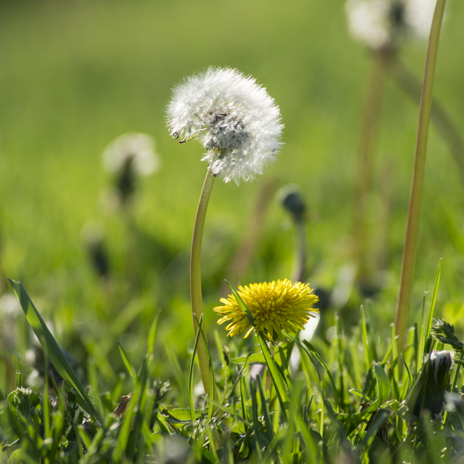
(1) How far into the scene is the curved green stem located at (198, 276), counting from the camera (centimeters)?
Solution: 23.3 centimeters.
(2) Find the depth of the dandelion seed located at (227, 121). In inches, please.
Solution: 8.9 inches.
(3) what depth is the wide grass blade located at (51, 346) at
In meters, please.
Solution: 0.242 meters.
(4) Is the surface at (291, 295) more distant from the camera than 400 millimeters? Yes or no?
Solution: No.
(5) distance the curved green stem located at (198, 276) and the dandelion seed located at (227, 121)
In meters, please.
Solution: 0.050 meters.
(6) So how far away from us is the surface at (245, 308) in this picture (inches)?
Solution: 9.0 inches.
